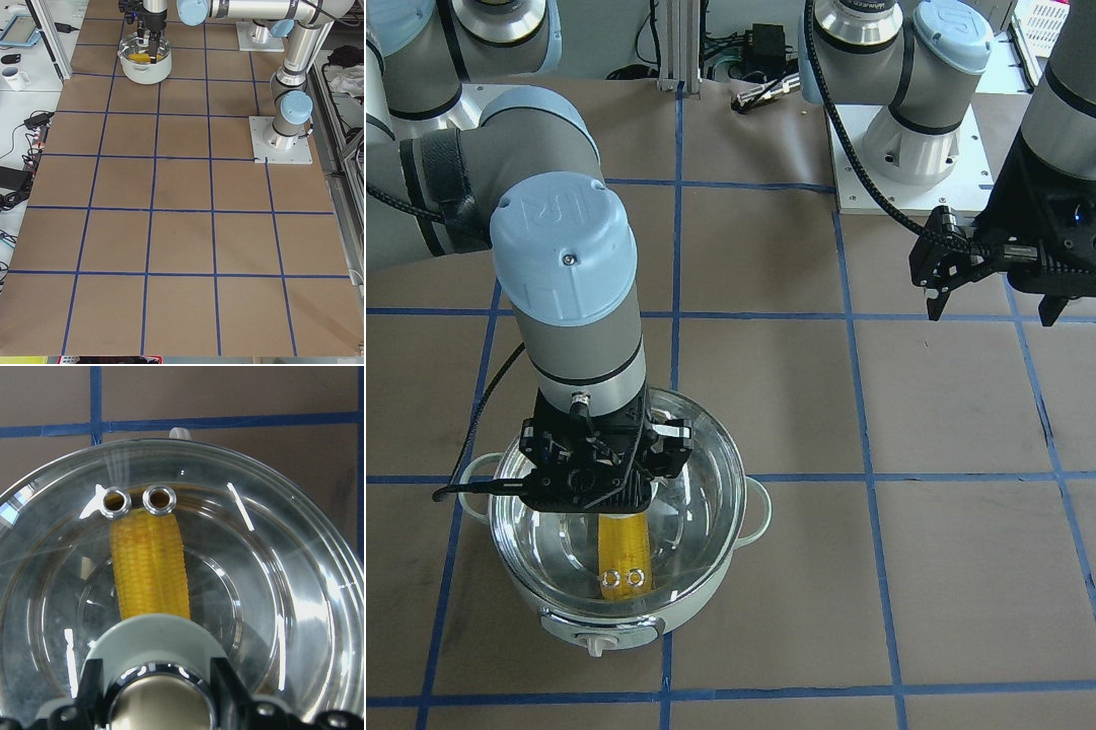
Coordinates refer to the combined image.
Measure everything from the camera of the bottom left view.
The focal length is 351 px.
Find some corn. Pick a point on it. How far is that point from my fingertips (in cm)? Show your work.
Where the fingertips would meet: pixel (156, 677), depth ≈ 16.0 cm
Corn: pixel (152, 565), depth ≈ 22.9 cm
Forward = object depth - fingertip depth = 22.9 - 16.0 = 6.9 cm
Right of the fingertips ≈ 0.2 cm
Down from the fingertips ≈ -4.7 cm
Distance = sqrt(forward^2 + right^2 + down^2) = sqrt(6.9^2 + 0.2^2 + (-4.7)^2) = 8.4 cm
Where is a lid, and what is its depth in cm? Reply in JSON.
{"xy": [279, 594], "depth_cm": 25.7}
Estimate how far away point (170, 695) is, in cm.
14.0
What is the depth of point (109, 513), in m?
0.221
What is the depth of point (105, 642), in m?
0.167
